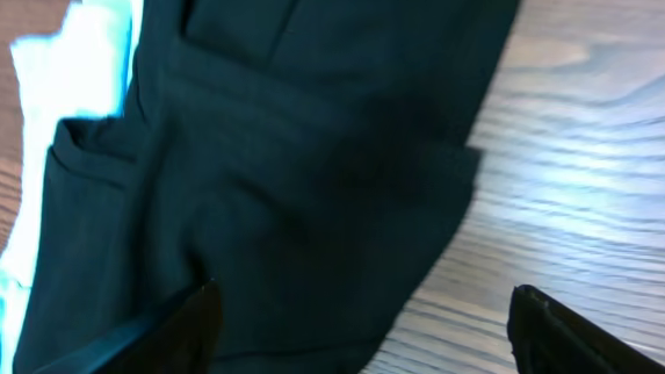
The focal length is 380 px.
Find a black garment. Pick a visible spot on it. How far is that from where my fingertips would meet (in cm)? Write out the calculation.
Where the fingertips would meet: pixel (364, 299), depth: about 9.5 cm
Black garment: pixel (275, 177), depth: about 16.8 cm
Forward = object depth - fingertip depth = 16.8 - 9.5 = 7.3 cm
Right of the fingertips: about -4.0 cm
Down from the fingertips: about -2.9 cm
Total distance = sqrt(forward^2 + right^2 + down^2) = sqrt(7.3^2 + (-4.0)^2 + (-2.9)^2) = 8.8 cm
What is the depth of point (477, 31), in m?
0.170
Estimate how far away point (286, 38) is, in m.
0.169
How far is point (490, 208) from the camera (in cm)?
16.9
